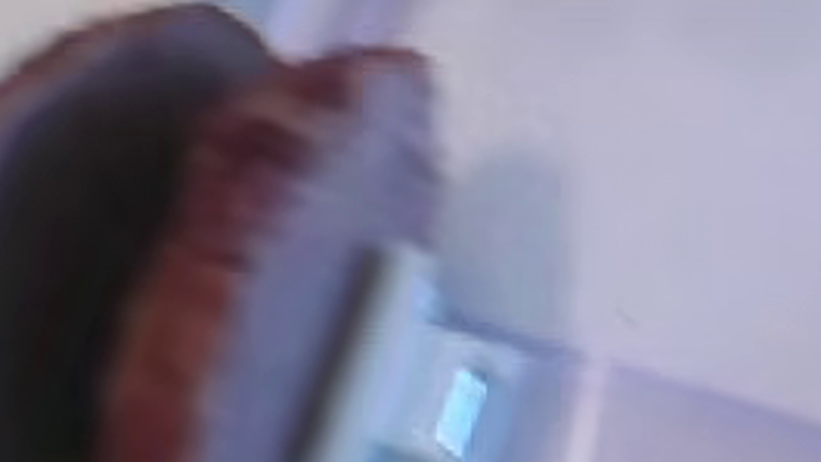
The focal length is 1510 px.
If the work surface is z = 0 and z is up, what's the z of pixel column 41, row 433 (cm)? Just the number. 6.9
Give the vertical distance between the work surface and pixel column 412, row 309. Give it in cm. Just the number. 4.9
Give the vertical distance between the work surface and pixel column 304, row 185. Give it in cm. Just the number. 8.8
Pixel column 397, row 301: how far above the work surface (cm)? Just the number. 5.2
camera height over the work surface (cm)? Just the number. 26.0
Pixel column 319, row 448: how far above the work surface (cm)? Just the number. 4.8
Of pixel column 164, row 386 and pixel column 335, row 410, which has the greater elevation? pixel column 164, row 386
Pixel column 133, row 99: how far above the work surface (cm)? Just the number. 8.3
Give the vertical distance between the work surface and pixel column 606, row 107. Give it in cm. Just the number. 0.0
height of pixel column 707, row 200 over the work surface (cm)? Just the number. 0.0
